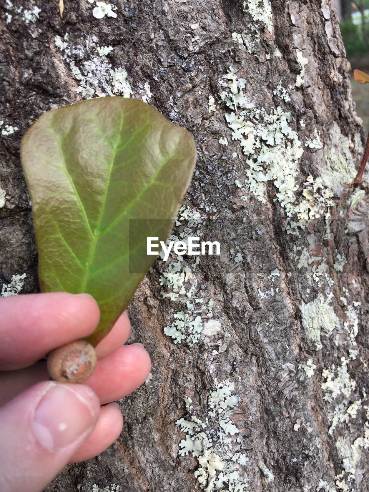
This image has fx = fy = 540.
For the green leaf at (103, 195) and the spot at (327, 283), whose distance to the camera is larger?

Probably the spot at (327, 283).

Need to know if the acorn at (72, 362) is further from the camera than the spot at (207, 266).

no

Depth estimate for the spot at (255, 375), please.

I'd estimate 16.9 centimeters.

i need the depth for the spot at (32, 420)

That's 12.4 centimeters.

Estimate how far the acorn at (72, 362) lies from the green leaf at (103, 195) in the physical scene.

~4.2 centimeters

